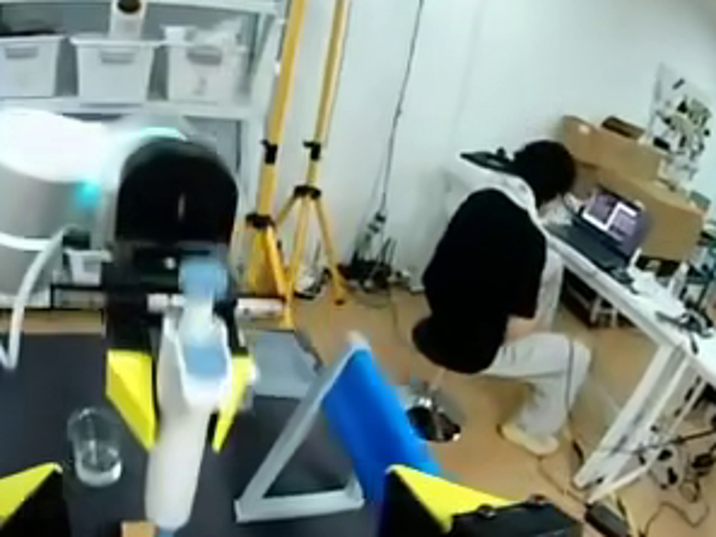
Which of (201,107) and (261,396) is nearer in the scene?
(261,396)

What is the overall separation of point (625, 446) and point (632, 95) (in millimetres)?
2836

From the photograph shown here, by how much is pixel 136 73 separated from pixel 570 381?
195.4cm

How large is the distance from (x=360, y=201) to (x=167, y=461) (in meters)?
2.68

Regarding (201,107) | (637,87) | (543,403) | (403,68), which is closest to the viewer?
(201,107)

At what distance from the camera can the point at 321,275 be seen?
274.4cm

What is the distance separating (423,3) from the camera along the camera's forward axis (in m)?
2.43

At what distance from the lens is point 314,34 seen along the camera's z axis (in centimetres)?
225.2

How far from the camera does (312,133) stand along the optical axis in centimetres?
248.2

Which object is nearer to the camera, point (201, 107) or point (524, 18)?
point (201, 107)

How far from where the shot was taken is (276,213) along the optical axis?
8.439ft

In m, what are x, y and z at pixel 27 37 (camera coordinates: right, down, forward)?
(-1.073, -0.831, 1.345)

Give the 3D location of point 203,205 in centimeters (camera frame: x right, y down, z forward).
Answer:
(-8.2, -3.4, 26.3)

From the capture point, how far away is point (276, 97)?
1.75 meters

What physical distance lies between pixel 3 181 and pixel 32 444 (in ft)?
1.33

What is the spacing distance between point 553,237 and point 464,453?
919 millimetres

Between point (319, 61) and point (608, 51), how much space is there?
2.25 metres

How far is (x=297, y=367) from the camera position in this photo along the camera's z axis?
0.80 meters

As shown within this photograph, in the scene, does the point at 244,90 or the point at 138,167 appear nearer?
the point at 138,167

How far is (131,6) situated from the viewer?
133.2 cm

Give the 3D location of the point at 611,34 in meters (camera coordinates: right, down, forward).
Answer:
(1.921, -1.634, 3.063)

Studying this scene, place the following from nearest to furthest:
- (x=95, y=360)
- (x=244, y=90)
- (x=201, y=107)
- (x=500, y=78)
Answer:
(x=95, y=360)
(x=201, y=107)
(x=244, y=90)
(x=500, y=78)

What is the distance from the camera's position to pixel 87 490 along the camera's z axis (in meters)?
0.51
